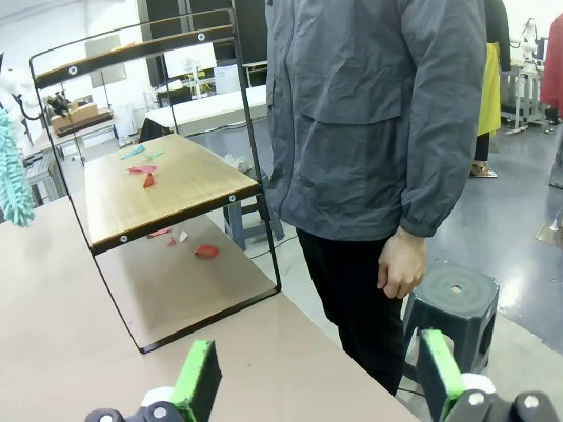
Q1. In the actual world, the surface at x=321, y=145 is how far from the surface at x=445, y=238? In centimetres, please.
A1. 173.7 centimetres

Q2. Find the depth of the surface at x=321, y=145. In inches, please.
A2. 23.7 inches

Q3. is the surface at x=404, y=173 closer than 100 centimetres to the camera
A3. yes

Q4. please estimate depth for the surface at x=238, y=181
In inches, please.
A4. 18.3 inches

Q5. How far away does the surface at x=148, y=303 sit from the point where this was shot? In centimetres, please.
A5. 55.4 centimetres

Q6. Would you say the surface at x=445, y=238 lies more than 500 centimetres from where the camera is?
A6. no

